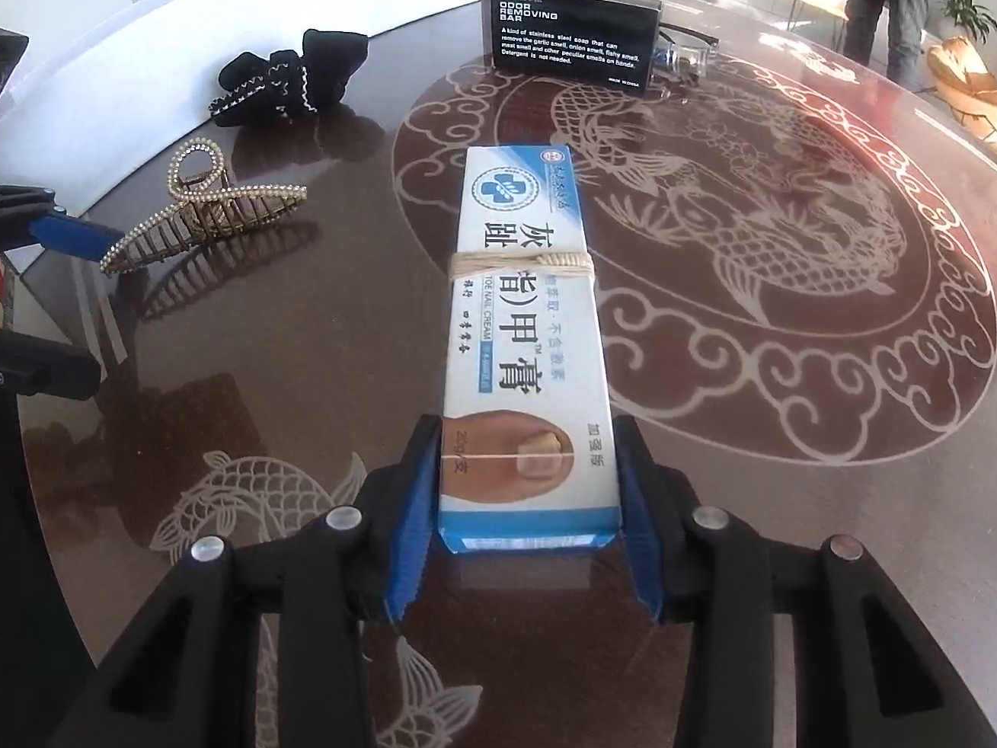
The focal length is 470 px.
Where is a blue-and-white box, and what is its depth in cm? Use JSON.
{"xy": [528, 454], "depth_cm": 10.4}
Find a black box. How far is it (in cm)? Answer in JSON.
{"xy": [571, 31], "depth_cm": 24.9}
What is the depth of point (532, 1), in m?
0.24
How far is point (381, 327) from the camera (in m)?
0.15
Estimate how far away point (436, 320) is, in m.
0.16
